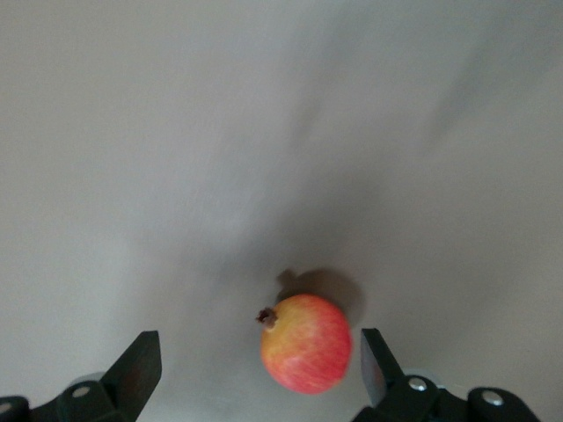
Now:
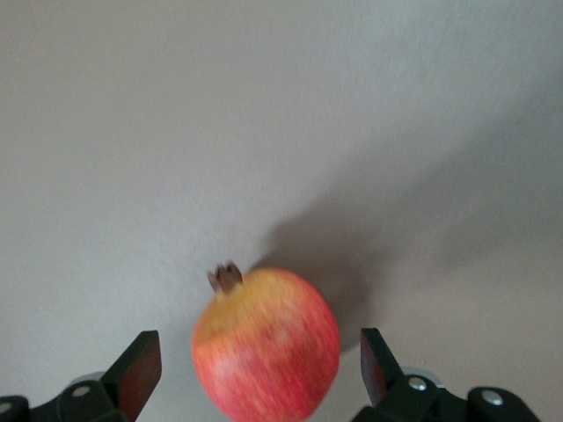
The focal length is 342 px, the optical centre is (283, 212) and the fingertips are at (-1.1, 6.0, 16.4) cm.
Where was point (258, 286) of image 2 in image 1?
[288, 319]
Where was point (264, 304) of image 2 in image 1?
[295, 331]
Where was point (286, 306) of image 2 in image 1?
[309, 328]
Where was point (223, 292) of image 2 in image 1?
[268, 328]
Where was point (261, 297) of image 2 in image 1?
[292, 327]
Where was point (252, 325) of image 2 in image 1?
[293, 346]
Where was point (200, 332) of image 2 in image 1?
[264, 356]
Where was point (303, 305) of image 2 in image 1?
[319, 323]
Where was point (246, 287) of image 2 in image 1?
[282, 322]
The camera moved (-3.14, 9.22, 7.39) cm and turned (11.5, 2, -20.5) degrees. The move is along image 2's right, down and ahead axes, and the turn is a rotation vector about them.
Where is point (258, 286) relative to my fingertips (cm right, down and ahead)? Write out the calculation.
In image 1: (288, 319)
Lens distortion: small
Without the rotation = (288, 319) rotated by (-11.5, -2, 20.5) degrees = (222, 391)
Shift in y = 391 − 286 = 105 px
Pixels from centre = 391 − 212 = 179 px
Depth = (focal length × move down − pixels from centre × move ahead) / shift = (342 × 9.22 − 179 × 7.39) / 105 = (3153.24 − 1322.81) / 105 = 1830.43 / 105 = 17.4 cm
Right of the camera = (x − centre x) × depth / focal length = (258 − 283) × 17.4 / 342 = -1.3 cm
Down from the camera = (y − centre y) × depth / focal length = (286 − 212) × 17.4 / 342 = 3.8 cm
From the fingertips = (right, down, depth) − fingertips = (-1.3, 3.8, 17.4) − (-1.1, 6.0, 16.4) = (-0.2, -2.2, 1.0) cm
Is that point where the fingertips would close? no
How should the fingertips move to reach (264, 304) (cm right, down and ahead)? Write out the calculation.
In image 1: (295, 331)
Lens distortion: small
Without the rotation = (295, 331) rotated by (-11.5, -2, 20.5) degrees = (224, 408)
Shift in y = 408 − 304 = 104 px
Pixels from centre = 408 − 212 = 196 px
Depth = (focal length × move down − pixels from centre × move ahead) / shift = (342 × 9.22 − 196 × 7.39) / 104 = (3153.24 − 1448.44) / 104 = 1704.8 / 104 = 16.4 cm
Right of the camera = (x − centre x) × depth / focal length = (264 − 283) × 16.4 / 342 = -0.9 cm
Down from the camera = (y − centre y) × depth / focal length = (304 − 212) × 16.4 / 342 = 4.4 cm
From the fingertips = (right, down, depth) − fingertips = (-0.9, 4.4, 16.4) − (-1.1, 6.0, 16.4) = (0.2, -1.6, 0.0) cm
Is that point where the fingertips would close? maybe
